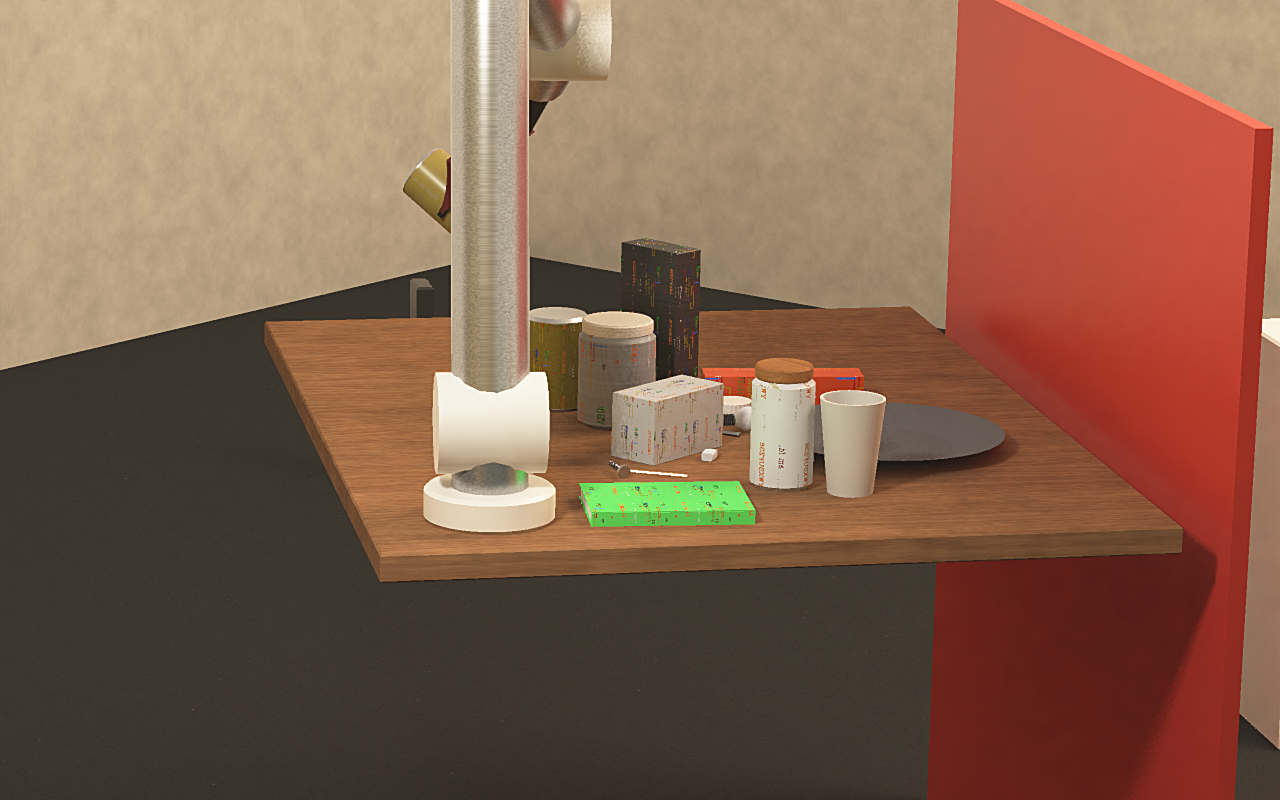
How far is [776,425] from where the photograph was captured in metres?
4.229

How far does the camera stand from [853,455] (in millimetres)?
4219

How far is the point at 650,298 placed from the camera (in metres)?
4.600

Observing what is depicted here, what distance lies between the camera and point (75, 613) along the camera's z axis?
6127 millimetres

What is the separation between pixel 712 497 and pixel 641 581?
2.205m

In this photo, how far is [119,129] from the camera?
7851 mm

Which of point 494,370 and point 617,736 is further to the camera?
point 617,736

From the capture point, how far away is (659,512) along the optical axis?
410.7cm

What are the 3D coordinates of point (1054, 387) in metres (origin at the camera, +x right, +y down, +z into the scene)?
(0.496, -0.015, 4.745)

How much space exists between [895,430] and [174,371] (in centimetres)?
341.7

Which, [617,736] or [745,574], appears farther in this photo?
[745,574]

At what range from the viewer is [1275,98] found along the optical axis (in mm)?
7658

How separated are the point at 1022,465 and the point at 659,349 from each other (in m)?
0.474

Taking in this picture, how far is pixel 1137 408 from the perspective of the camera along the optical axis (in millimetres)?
4442

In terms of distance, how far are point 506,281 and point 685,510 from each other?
0.304 m

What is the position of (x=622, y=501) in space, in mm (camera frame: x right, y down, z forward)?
(-18, 106, 4142)

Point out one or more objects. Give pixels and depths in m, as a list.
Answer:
- cup (851, 440): 4.214 m
- book (666, 504): 4.134 m

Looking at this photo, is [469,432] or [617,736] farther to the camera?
[617,736]
